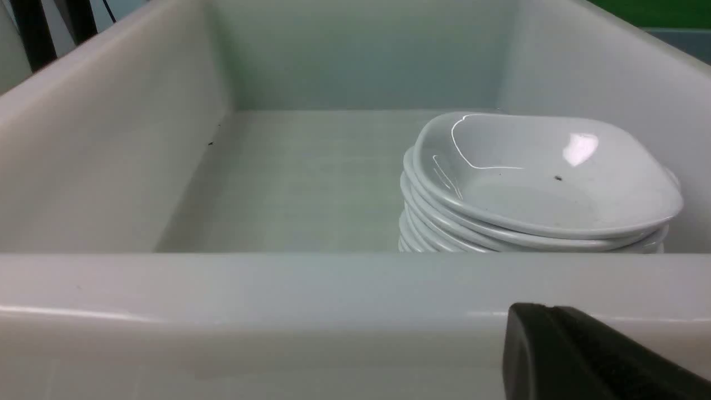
Question: Camera distance of pixel [357, 241]?
Answer: 0.394 metres

Question: I'd like the distance from the camera to pixel [611, 187].
Answer: 0.262 metres

Question: Pixel [374, 288] and pixel [265, 59]: which one is nearer to the camera?
Answer: Pixel [374, 288]

Question: Less than 0.2 metres from the camera: is that where pixel [10, 213] is? Write 1 for yes and 0 for no.
Answer: 0

Question: So how far away from us is pixel [149, 168] in this picture?
Answer: 0.399 metres

Question: Estimate depth: pixel [433, 276].
Answer: 0.144 metres

